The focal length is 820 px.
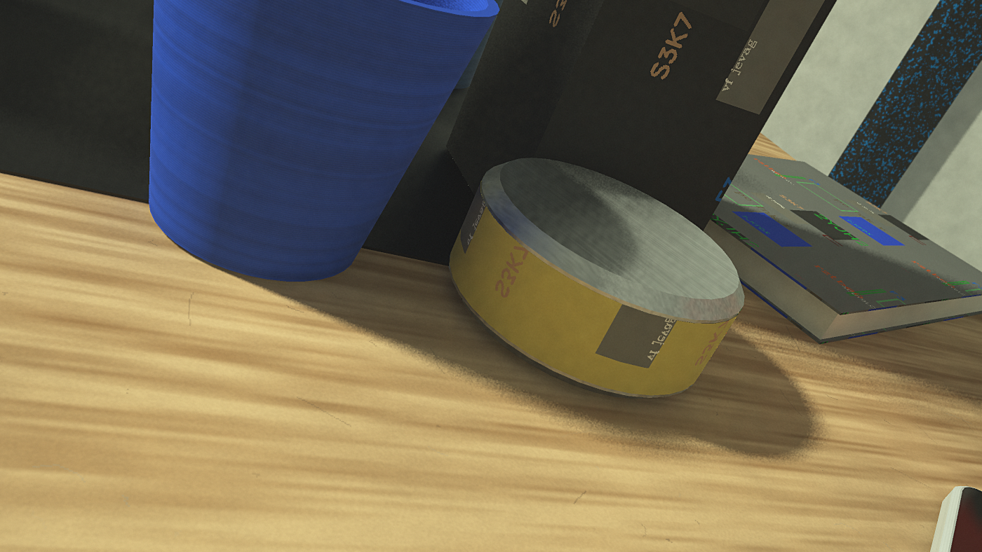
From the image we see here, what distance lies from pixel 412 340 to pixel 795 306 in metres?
0.18

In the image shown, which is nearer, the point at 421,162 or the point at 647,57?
the point at 647,57

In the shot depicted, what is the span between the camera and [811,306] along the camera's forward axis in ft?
1.07

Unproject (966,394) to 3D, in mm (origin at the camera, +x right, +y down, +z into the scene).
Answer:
(196, 49, 337)

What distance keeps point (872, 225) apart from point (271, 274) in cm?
37.3

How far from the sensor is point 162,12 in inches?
7.17

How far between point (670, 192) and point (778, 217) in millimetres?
127

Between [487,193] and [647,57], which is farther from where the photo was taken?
[647,57]

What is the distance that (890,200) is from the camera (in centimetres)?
247.3

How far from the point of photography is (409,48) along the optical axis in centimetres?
17.7

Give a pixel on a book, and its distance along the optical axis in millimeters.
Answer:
[835,255], 380 millimeters

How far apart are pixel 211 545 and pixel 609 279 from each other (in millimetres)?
113

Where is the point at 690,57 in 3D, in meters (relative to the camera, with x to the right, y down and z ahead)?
(0.065, -0.072, 0.268)

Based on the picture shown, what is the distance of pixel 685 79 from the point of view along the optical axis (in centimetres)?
27.2

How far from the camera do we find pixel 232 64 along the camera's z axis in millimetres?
175

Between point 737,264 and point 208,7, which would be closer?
point 208,7

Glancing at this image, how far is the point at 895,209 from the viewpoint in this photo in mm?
2465

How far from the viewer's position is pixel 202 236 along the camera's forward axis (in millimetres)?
202
